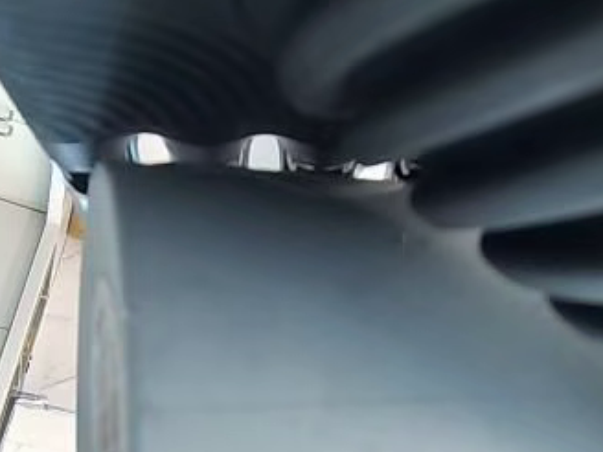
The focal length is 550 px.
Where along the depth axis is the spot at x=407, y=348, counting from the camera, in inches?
roughly 2.8in

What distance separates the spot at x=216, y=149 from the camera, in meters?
roughly 0.086m

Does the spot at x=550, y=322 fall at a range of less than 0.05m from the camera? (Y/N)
N

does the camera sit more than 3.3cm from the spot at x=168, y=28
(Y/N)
Y

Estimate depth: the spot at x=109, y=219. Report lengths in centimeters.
roughly 7.5cm

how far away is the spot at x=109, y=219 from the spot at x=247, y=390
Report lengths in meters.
roughly 0.031m

